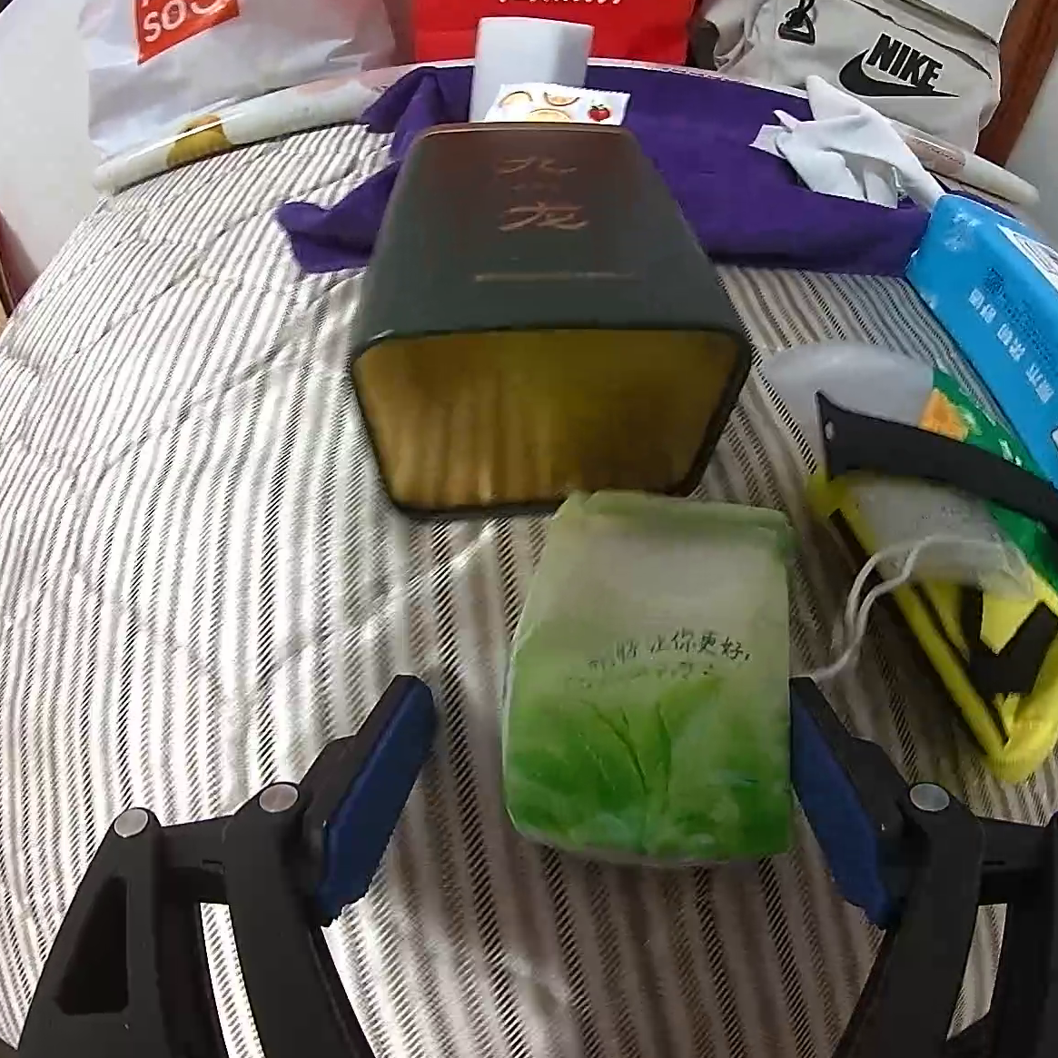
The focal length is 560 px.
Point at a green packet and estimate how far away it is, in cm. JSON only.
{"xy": [646, 705], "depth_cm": 10.3}
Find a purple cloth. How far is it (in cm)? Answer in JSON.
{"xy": [746, 205], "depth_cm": 19.4}
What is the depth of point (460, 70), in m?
0.255
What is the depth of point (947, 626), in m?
0.122
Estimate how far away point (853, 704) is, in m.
0.131
